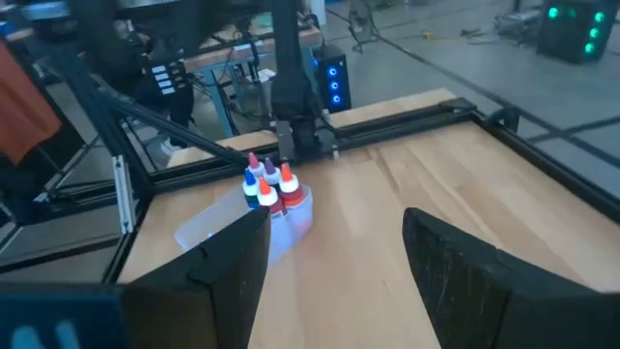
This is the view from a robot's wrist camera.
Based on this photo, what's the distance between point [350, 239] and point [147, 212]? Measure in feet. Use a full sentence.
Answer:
Point [350, 239] and point [147, 212] are 1.4 ft apart.
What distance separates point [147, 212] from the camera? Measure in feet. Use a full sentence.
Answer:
The range from the camera to point [147, 212] is 2.1 ft.
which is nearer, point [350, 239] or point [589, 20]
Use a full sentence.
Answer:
Between point [350, 239] and point [589, 20], the lens is nearest to point [350, 239].
